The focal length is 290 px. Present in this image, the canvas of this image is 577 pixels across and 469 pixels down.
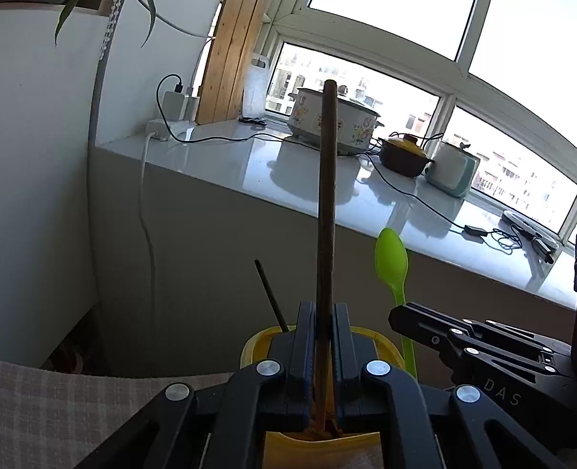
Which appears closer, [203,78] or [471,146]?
[203,78]

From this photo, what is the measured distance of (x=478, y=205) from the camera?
0.861 metres

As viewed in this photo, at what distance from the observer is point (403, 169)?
0.835 m

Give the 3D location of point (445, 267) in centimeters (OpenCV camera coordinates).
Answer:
(20.7, 4.3, 34.7)

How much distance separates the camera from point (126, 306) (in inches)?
18.92

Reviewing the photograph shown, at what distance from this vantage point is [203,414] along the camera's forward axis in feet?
0.214

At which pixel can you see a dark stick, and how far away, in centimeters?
(269, 293), 23.5 centimeters

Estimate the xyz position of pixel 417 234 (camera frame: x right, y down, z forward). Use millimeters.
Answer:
(191, 0, 406)

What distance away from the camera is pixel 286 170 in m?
0.495

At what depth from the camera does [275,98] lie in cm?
102.8

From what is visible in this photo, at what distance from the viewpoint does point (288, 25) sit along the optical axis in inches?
33.27

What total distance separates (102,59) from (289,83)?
2.655 ft

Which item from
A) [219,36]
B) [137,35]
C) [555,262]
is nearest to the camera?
[137,35]

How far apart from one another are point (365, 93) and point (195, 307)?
921 mm

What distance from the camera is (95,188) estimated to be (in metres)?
0.393

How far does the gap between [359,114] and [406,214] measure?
1.241 feet

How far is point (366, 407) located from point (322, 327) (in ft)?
0.138

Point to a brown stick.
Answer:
[327, 202]
